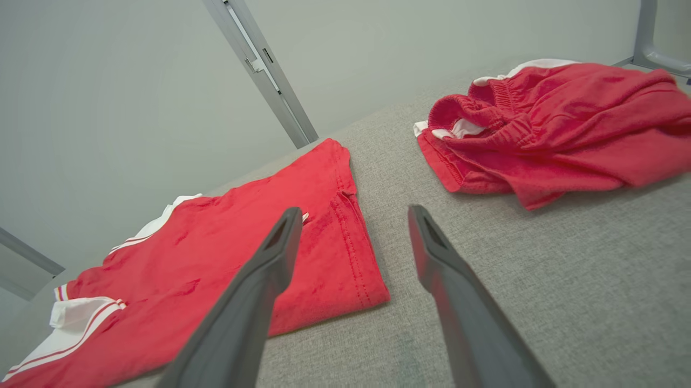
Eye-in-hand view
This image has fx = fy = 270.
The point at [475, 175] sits 19 cm from the camera.
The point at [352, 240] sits 20 cm from the camera.
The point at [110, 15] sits 54 cm from the camera.
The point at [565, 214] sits 17 cm from the camera.
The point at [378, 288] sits 17 cm from the camera.
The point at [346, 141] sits 38 cm from the camera.
